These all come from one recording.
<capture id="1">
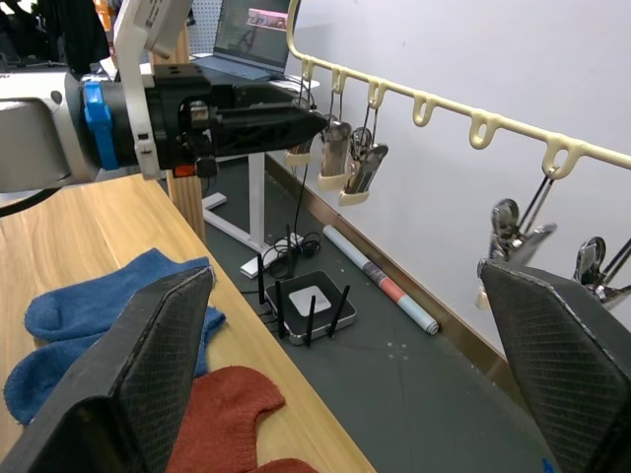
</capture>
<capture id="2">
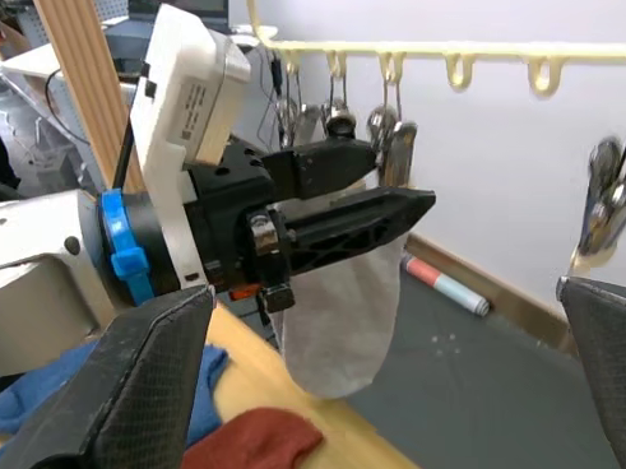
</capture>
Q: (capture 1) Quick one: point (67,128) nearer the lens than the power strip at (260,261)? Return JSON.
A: {"answer": true}
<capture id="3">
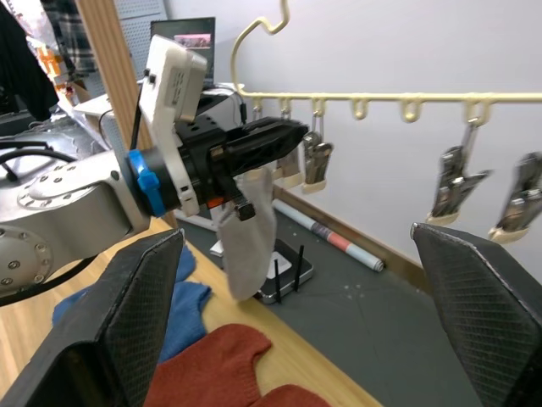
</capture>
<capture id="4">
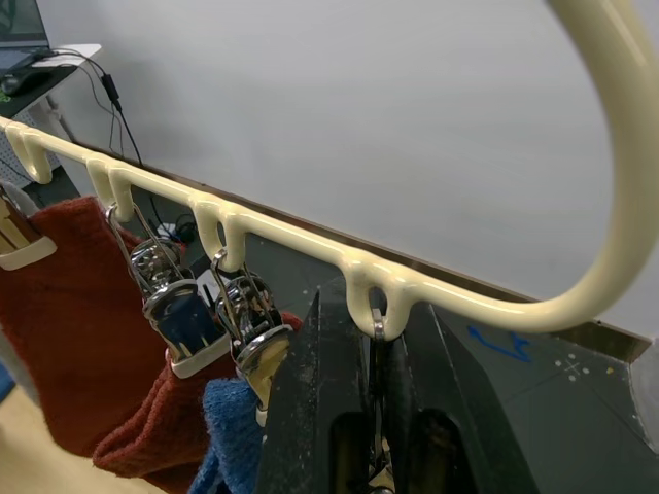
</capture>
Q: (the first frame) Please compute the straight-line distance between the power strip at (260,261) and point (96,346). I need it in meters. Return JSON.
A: {"answer_m": 1.169}
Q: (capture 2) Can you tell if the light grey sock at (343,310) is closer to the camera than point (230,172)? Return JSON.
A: {"answer": false}
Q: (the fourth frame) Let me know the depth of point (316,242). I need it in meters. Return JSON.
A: {"answer_m": 0.074}
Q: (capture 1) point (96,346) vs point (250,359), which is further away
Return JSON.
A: {"answer": "point (250,359)"}
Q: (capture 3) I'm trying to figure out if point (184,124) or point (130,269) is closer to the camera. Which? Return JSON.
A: {"answer": "point (130,269)"}
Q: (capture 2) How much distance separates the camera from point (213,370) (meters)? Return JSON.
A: {"answer_m": 0.373}
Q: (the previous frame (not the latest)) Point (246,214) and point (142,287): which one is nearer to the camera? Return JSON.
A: {"answer": "point (142,287)"}
